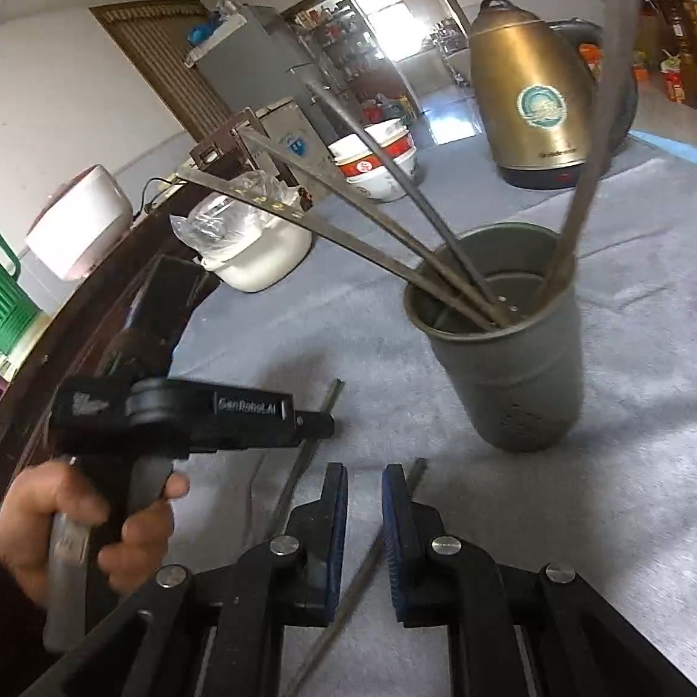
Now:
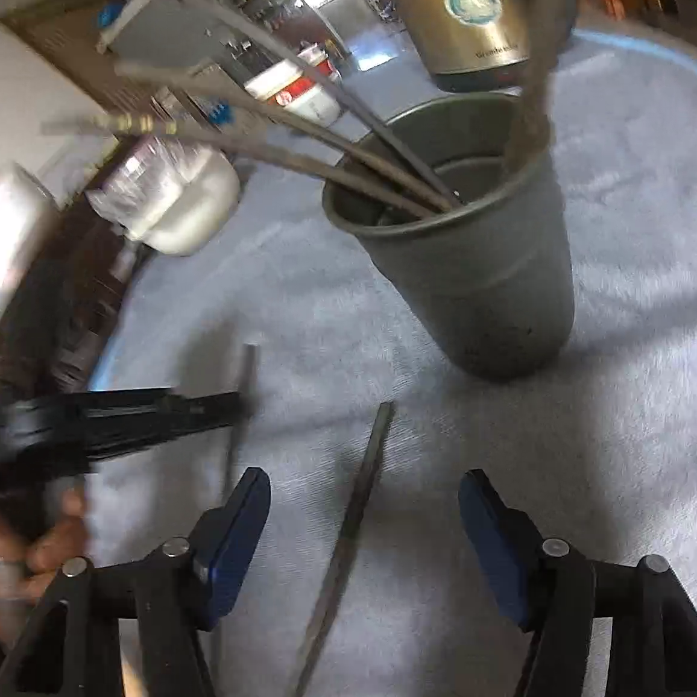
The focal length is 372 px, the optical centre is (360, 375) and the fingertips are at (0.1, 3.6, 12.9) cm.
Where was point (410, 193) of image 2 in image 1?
[468, 299]
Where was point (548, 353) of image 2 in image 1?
[555, 436]
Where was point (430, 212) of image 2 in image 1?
[480, 318]
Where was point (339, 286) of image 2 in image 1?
[394, 356]
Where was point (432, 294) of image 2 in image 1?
[473, 383]
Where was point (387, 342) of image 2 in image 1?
[429, 410]
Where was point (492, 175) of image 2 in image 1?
[531, 289]
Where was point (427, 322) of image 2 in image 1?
[464, 401]
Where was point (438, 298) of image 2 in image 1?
[476, 386]
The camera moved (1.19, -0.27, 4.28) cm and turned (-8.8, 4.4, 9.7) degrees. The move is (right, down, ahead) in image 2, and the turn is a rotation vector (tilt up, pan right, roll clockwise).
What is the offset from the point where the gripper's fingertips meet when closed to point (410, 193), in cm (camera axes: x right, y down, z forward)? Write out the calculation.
Match in image 1: (468, 299)
Lens distortion: too large to triangulate
Depth ≈ 12.9 cm
Right of the camera ≈ 1.9 cm
Down from the camera ≈ -7.0 cm
From the fingertips = (right, down, depth) − fingertips = (1.9, -7.0, 12.9) − (0.1, 3.6, 12.9) = (1.8, -10.6, 0.0) cm
If I closed now, would that point be between the fingertips? no
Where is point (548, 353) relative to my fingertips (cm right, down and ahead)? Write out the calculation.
Match in image 1: (555, 436)
Lens distortion: too large to triangulate
Depth ≈ 14.7 cm
Right of the camera ≈ 8.2 cm
Down from the camera ≈ -1.0 cm
From the fingertips = (right, down, depth) − fingertips = (8.2, -1.0, 14.7) − (0.1, 3.6, 12.9) = (8.1, -4.6, 1.8) cm
If I closed now, would that point be between the fingertips? no
